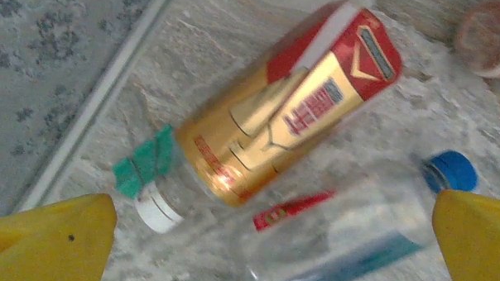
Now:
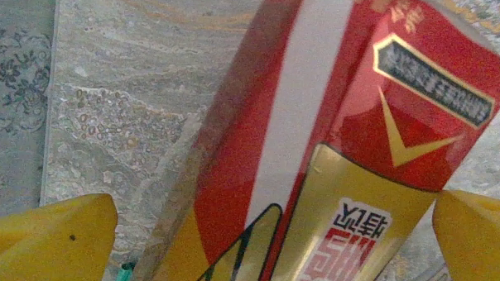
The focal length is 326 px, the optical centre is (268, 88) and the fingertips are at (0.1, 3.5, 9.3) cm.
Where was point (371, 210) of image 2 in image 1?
[338, 89]
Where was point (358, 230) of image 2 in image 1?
[330, 96]
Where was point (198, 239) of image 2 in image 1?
[262, 75]
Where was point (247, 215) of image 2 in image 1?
[291, 68]
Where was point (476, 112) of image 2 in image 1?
[387, 73]
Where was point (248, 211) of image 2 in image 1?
[292, 67]
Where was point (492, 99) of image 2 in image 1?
[394, 72]
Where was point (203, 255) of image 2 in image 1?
[265, 80]
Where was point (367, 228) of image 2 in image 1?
[334, 97]
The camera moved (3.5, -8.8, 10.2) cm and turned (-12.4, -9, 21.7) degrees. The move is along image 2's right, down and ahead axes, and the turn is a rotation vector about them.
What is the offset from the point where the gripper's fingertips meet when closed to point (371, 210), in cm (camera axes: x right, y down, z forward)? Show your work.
Match in image 1: (338, 89)
Lens distortion: small
With the camera's turn undone = (338, 89) rotated by (12.4, 9, -21.7) degrees = (377, -21)
Parallax in y = -21 - 210 = -231 px
Pixels from centre = -21 - 88 = -109 px
Depth = (focal length * move down - pixels from centre * move ahead) / parallax = (326 * (-8.8) - (-109) * 10.2) / (-231) = (-2868.8 - (-1111.8)) / (-231) = -1757 / (-231) = 7.6 cm
Right of the camera = (x - centre x) * depth / focal length = (371 - 268) * 7.6 / 326 = 2.4 cm
Down from the camera = (y - centre y) * depth / focal length = (210 - 88) * 7.6 / 326 = 2.8 cm
Offset = (right, down, depth) - fingertips = (2.4, 2.8, 7.6) - (0.1, 3.5, 9.3) = (2.3, -0.7, -1.7) cm
Between the fingers? maybe
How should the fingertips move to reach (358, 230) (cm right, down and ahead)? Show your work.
Match in image 1: (330, 96)
Lens distortion: small
With the camera's turn undone = (330, 96) rotated by (12.4, 9, -21.7) degrees = (371, -11)
Parallax in y = -11 - 230 = -241 px
Pixels from centre = -11 - 88 = -99 px
Depth = (focal length * move down - pixels from centre * move ahead) / parallax = (326 * (-8.8) - (-99) * 10.2) / (-241) = (-2868.8 - (-1009.8)) / (-241) = -1859 / (-241) = 7.7 cm
Right of the camera = (x - centre x) * depth / focal length = (358 - 268) * 7.7 / 326 = 2.1 cm
Down from the camera = (y - centre y) * depth / focal length = (230 - 88) * 7.7 / 326 = 3.4 cm
Offset = (right, down, depth) - fingertips = (2.1, 3.4, 7.7) - (0.1, 3.5, 9.3) = (2.0, -0.1, -1.6) cm
Between the fingers? maybe
